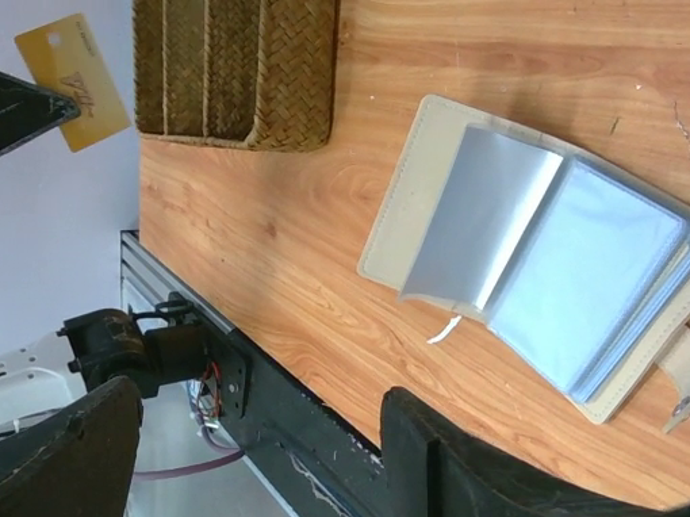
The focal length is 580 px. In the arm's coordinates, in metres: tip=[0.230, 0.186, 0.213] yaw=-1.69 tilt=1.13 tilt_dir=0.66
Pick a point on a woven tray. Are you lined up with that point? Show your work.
Woven tray: pixel (233, 54)
Spot straight below the gripper: (628, 318)
Gap right in the picture ≈ -0.295 m
Gap up in the picture ≈ 0.168 m
Picture right, in the arm's axes = (cos(yaw), sin(yaw)) = (cos(-1.69), sin(-1.69)) = (-0.119, -0.993)
Picture up, in the arm's axes = (-sin(yaw), cos(yaw)) = (0.993, -0.119)
Move = gap right × picture right + gap up × picture up = -0.295 × (-0.119, -0.993) + 0.168 × (0.993, -0.119) = (0.202, 0.273) m
Goal = tip + move = (0.230, 0.186) + (0.202, 0.273) = (0.432, 0.459) m
Length of the move = √(0.202² + 0.273²) = 0.340 m
Lined up (within 0.02 m)? 0.340 ≥ 0.02, so no
